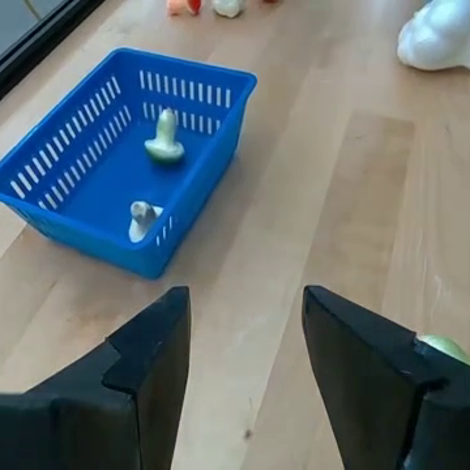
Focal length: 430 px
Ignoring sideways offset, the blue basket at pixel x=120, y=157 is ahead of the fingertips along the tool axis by 23 cm.
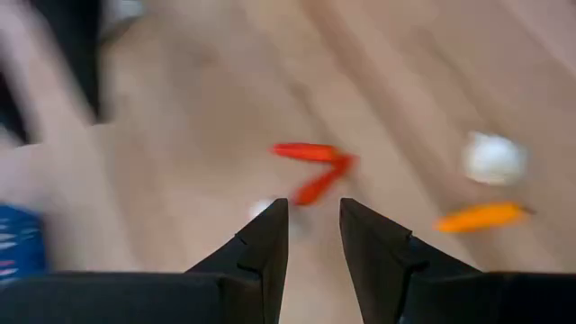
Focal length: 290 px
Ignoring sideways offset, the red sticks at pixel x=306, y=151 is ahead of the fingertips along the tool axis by 12 cm.
